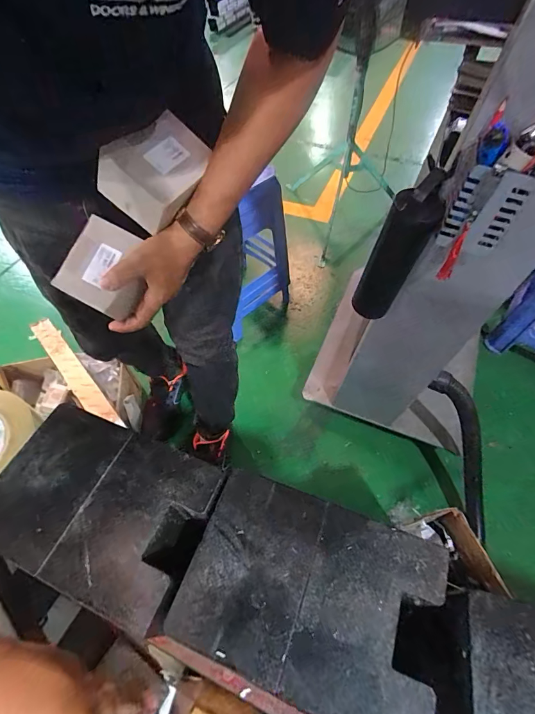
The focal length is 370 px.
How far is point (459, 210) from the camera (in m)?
0.449
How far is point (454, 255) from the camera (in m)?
0.483
